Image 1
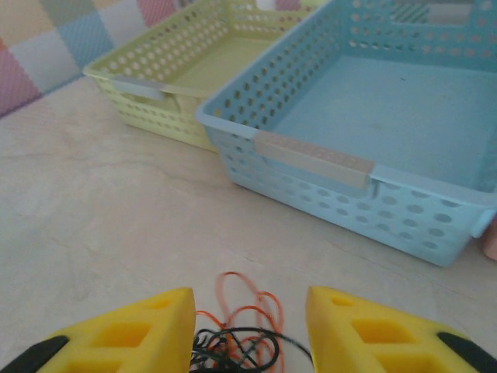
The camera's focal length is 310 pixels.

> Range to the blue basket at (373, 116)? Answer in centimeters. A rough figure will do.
32
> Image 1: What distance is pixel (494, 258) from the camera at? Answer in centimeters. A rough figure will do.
20
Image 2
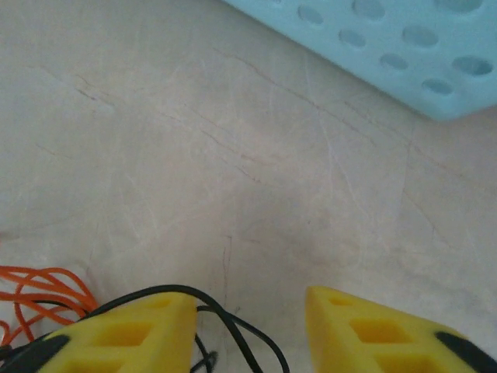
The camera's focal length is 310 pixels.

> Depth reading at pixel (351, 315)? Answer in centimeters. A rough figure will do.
7
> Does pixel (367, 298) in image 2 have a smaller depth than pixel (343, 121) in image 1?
yes
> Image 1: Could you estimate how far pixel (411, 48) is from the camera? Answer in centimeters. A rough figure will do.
37
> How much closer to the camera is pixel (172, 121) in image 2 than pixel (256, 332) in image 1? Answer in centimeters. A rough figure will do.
8
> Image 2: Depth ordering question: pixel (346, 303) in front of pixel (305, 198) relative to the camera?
yes
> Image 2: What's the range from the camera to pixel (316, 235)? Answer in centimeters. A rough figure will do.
11
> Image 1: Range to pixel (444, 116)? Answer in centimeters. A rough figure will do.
30
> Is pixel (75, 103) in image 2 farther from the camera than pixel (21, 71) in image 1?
no
